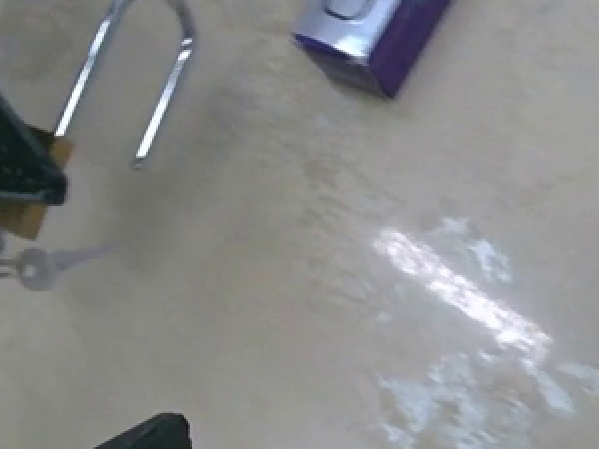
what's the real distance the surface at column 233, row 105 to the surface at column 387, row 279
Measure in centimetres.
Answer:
14 cm.
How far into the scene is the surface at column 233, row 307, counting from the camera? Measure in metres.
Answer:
0.41 m.
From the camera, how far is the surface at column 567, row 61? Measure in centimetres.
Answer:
38 cm.
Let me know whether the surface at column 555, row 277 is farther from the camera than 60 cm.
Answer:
Nope.
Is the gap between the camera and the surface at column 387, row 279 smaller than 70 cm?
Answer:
Yep.
